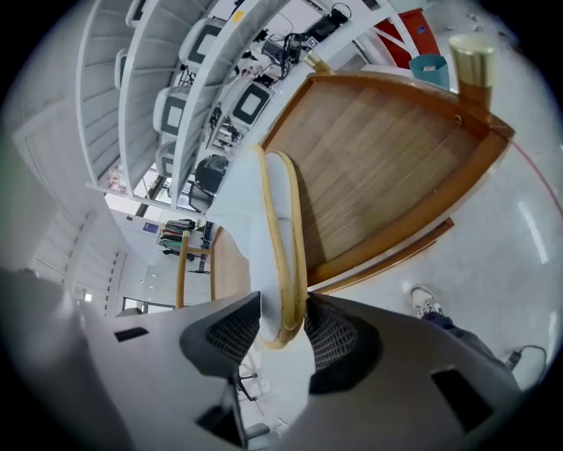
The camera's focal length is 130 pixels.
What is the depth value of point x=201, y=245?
about 3688 millimeters
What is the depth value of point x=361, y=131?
about 91 millimeters
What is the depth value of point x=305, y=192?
about 140 millimeters
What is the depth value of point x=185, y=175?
about 1019 millimeters
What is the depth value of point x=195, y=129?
about 712 millimeters
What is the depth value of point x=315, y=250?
about 116 millimeters
